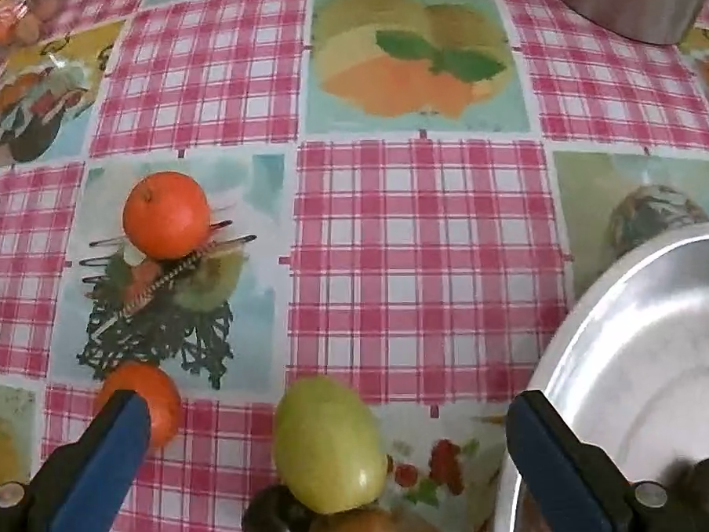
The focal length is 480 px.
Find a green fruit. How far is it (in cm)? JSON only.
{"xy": [329, 456], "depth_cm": 15.2}
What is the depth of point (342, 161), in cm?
22.8
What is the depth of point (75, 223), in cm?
23.7
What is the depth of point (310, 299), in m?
0.207
